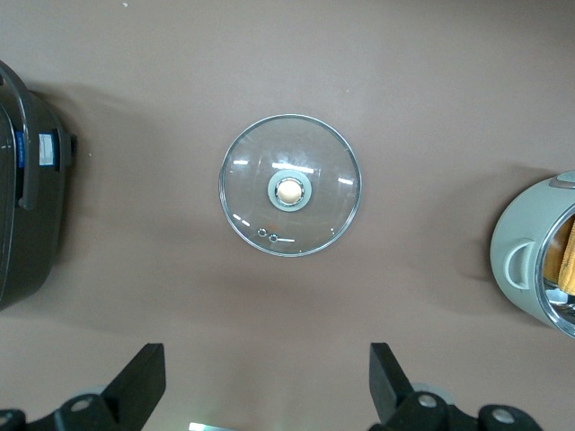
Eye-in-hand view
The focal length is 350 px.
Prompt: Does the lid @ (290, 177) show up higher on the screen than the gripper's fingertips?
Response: yes

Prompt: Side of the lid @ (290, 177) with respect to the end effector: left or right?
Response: right

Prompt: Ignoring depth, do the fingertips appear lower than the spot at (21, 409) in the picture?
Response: no

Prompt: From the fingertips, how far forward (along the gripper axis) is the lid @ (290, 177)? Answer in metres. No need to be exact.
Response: 0.41 metres

